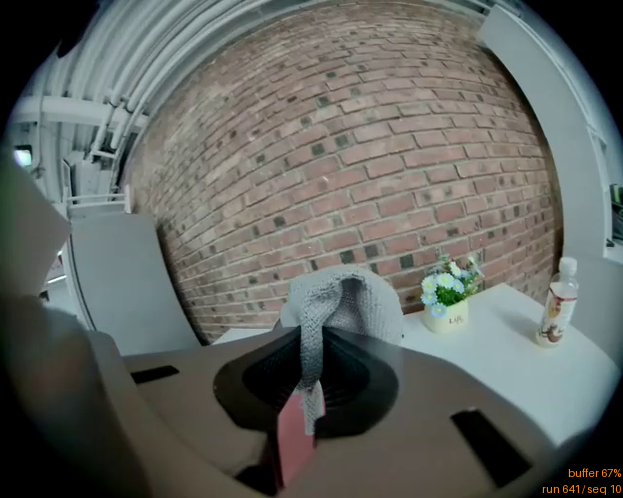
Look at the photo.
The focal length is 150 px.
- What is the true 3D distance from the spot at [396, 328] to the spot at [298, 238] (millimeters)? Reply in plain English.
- As the crow flies, the spot at [396, 328] to the spot at [298, 238] is 420 millimeters.
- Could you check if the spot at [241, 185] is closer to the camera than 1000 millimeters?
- Yes
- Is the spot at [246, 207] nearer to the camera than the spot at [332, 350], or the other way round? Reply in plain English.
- Of the spot at [332, 350] and the spot at [246, 207], the one in front from the camera's view is the spot at [332, 350].
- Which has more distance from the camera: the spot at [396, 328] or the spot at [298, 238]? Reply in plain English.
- Of the spot at [298, 238] and the spot at [396, 328], the one with the larger depth is the spot at [298, 238].
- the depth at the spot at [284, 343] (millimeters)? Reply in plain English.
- The spot at [284, 343] lies at roughly 76 millimeters from the camera.
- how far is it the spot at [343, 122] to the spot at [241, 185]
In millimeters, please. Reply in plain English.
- The actual distance between the spot at [343, 122] and the spot at [241, 185] is close to 416 millimeters.
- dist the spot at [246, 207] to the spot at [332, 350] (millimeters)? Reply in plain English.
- The segment joining the spot at [246, 207] and the spot at [332, 350] has a length of 546 millimeters.
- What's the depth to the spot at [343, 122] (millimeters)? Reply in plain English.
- Along the camera's viewing axis, the spot at [343, 122] is 369 millimeters out.
